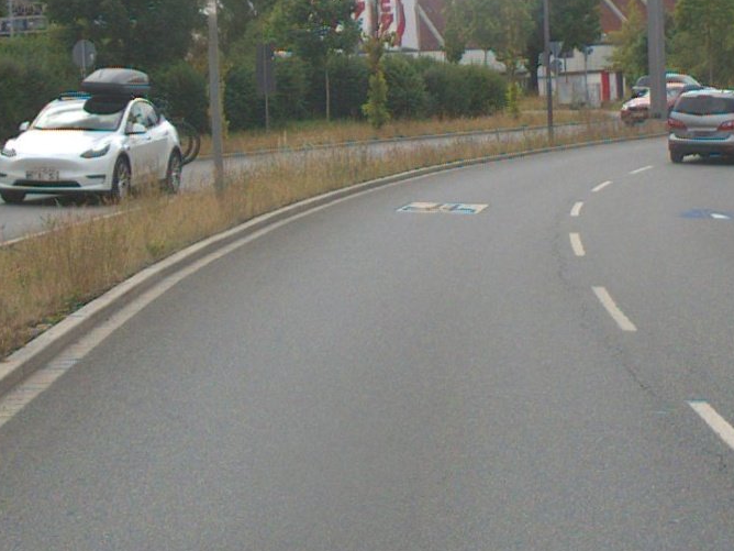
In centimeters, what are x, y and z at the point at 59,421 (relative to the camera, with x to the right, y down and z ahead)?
(-147, 66, 861)

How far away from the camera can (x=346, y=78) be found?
227 ft

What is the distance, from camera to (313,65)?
6678 centimetres

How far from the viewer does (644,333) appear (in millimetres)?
12409

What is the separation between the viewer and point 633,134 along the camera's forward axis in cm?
5186

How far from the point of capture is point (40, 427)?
27.6ft

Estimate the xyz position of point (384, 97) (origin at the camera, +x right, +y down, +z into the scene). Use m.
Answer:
(0.53, -5.42, 56.32)

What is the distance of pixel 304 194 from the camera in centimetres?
2598

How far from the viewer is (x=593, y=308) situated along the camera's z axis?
45.5 ft

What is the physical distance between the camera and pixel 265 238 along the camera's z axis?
19.6m

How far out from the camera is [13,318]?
1313cm

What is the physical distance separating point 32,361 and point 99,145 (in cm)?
1789

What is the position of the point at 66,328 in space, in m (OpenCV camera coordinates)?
(-1.91, 0.31, 11.42)
